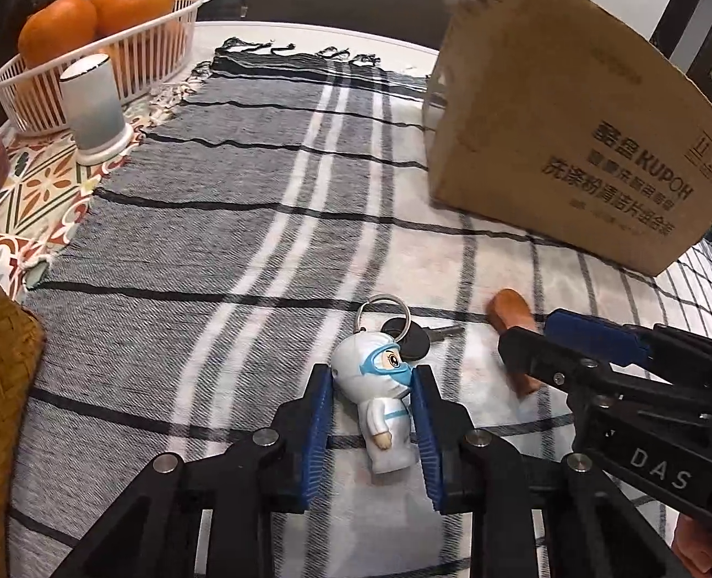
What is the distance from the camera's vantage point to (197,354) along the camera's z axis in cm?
12.6

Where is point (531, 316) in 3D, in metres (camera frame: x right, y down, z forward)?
(0.088, 0.014, 0.153)

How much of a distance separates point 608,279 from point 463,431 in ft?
0.670

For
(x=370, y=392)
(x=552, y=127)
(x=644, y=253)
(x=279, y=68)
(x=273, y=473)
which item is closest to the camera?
(x=273, y=473)

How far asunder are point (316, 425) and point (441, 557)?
7.9cm

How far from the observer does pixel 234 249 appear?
156 millimetres

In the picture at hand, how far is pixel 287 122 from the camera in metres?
0.224

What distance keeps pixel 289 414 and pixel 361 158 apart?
0.173 metres

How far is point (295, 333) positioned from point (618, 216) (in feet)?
0.695

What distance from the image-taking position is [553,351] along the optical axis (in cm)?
11.3

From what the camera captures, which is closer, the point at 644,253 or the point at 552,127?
the point at 552,127

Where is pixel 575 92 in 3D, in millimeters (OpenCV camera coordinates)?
(103, -94, 115)

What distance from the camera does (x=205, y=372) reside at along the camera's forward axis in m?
0.123

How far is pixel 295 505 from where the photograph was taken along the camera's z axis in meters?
0.065

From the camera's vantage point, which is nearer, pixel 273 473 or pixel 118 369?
pixel 273 473

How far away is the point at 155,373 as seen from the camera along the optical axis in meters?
0.117

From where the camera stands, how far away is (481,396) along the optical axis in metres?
0.138
